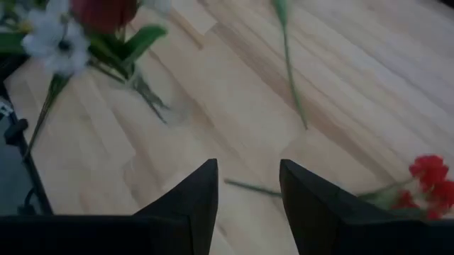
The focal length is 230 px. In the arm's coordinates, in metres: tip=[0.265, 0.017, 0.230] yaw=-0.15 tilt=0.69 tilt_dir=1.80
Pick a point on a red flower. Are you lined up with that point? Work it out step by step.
Red flower: at (429, 169)
Where the gripper would land if lowered vertically: (285, 186)
Gap right in the image ≈ 0.179 m
Gap up in the image ≈ 0.019 m
Image right, in the arm's axes = (cos(yaw), sin(yaw)) = (cos(-0.15), sin(-0.15)) = (0.989, -0.149)
Image up, in the arm's axes = (-sin(yaw), cos(yaw)) = (0.149, 0.989)
Move = gap right * image right + gap up * image up = 0.179 * (0.989, -0.149) + 0.019 * (0.149, 0.989) = (0.180, -0.008) m
New position = tip + move = (0.265, 0.017) + (0.180, -0.008) = (0.445, 0.009) m
Length of the move = sqrt(0.180^2 + (-0.008)^2) = 0.180 m
Lined up (within 0.02 m)? 0.180 >= 0.02, so no
